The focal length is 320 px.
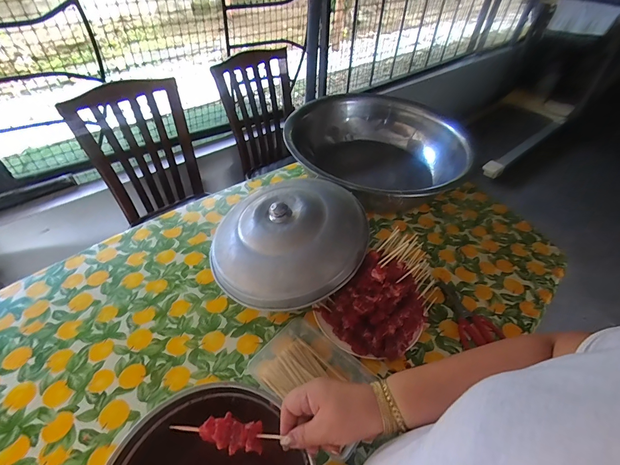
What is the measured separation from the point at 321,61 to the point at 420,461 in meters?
2.025

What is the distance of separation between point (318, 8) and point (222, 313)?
1558 mm

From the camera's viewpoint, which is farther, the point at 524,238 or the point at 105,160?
the point at 105,160

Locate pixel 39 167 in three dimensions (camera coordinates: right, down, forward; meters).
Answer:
(-1.104, -0.265, 1.308)

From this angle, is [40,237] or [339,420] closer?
[339,420]

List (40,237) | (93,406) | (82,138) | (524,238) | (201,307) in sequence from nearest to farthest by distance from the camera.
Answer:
1. (93,406)
2. (201,307)
3. (524,238)
4. (82,138)
5. (40,237)

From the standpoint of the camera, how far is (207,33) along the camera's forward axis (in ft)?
4.510

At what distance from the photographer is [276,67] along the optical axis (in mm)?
1550

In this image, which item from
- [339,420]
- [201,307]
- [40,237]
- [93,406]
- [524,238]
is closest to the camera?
[339,420]

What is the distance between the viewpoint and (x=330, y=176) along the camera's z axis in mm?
864

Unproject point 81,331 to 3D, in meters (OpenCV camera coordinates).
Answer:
(-0.488, 0.211, 0.684)

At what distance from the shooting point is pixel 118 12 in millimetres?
1154

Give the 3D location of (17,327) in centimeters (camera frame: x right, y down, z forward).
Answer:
(-62.9, 20.4, 68.8)

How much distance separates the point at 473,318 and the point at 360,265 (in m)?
0.322

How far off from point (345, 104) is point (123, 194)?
3.126 ft

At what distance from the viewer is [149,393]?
1.997 ft

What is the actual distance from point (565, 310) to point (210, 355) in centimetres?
223.1

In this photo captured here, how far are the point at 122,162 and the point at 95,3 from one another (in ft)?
1.767

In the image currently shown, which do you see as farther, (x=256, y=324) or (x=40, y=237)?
(x=40, y=237)

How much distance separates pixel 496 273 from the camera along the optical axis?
87.7cm

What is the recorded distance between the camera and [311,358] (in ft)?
2.164

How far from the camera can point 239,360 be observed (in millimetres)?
666

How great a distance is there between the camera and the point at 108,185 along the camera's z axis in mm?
1246
